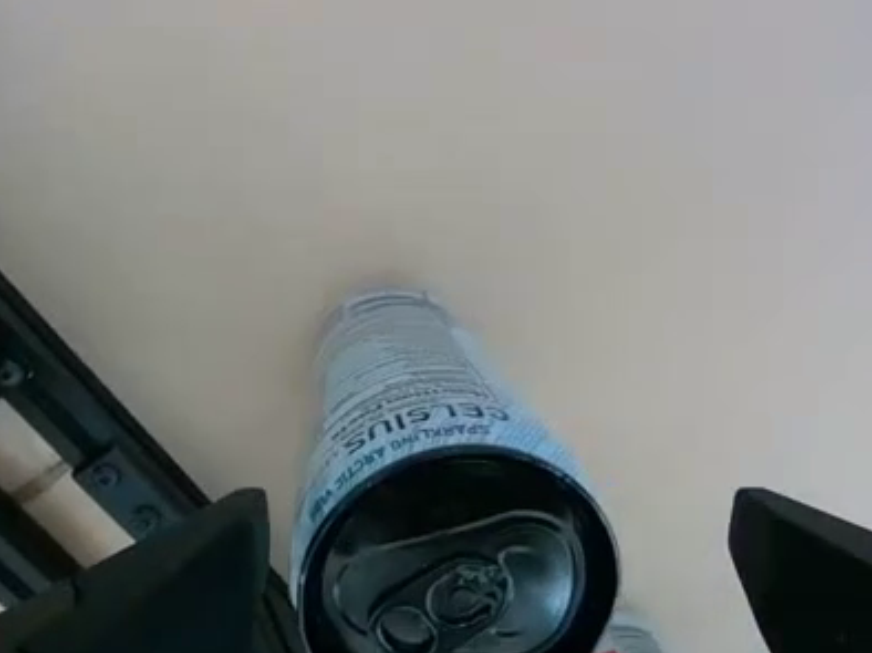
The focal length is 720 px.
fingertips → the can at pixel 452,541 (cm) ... 0.9
